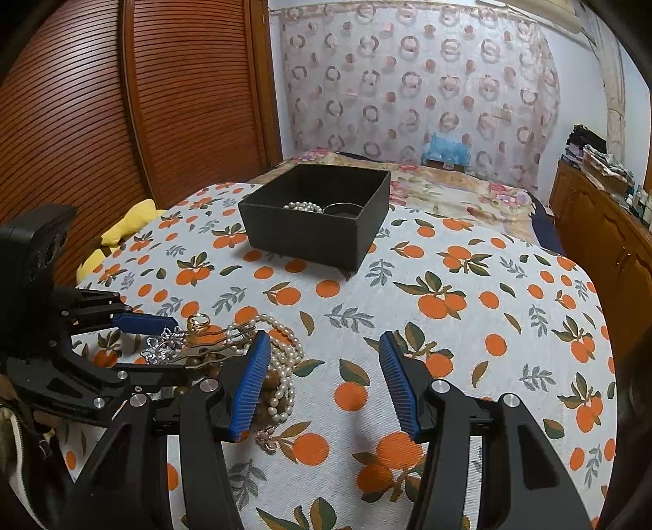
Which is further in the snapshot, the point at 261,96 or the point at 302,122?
the point at 302,122

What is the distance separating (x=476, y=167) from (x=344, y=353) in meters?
2.065

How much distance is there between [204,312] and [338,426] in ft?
0.504

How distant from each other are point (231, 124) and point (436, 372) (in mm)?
1298

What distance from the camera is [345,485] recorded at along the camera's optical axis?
0.104 metres

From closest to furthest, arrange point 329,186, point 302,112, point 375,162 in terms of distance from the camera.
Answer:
point 329,186 → point 375,162 → point 302,112

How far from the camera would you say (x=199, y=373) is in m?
0.152

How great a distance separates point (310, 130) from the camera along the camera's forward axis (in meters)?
2.024

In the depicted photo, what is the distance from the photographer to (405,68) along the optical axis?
1.361m

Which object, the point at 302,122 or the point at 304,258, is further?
the point at 302,122

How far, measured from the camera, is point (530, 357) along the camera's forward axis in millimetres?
143

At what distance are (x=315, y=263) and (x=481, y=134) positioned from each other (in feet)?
6.587

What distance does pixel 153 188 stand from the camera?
0.761 meters

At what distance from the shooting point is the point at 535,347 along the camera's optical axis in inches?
5.82

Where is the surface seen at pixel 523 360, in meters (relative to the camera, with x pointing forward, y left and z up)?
(0.143, -0.157, -0.067)

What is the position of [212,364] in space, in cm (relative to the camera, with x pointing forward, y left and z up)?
(15.5, 7.8, -6.2)

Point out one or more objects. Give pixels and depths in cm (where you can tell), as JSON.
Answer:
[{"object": "gold ring", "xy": [199, 321]}, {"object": "yellow cloth", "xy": [126, 228], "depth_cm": 53.2}, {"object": "comb", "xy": [216, 356], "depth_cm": 16.4}, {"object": "slatted wooden door", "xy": [122, 102]}, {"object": "floral cover", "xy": [449, 191], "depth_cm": 103.4}, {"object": "black box", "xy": [318, 240], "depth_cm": 22.5}]

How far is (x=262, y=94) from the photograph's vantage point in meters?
1.096
